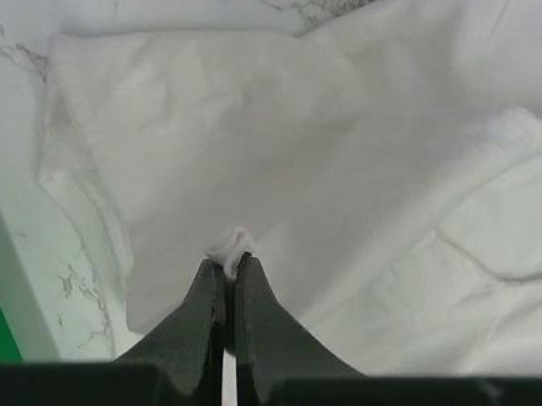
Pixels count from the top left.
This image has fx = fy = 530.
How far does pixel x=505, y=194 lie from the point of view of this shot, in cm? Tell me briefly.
28 centimeters.

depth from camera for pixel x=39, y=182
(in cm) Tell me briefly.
Around 28 centimeters.

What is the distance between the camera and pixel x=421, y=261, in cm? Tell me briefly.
That's 29 centimeters.

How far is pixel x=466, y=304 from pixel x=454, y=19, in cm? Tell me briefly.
Best guess: 15 centimeters.

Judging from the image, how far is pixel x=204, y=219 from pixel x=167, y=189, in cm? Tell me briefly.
3 centimeters

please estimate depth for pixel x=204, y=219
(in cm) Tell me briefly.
28 centimeters from the camera.

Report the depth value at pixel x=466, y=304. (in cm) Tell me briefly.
It's roughly 29 centimeters from the lens.

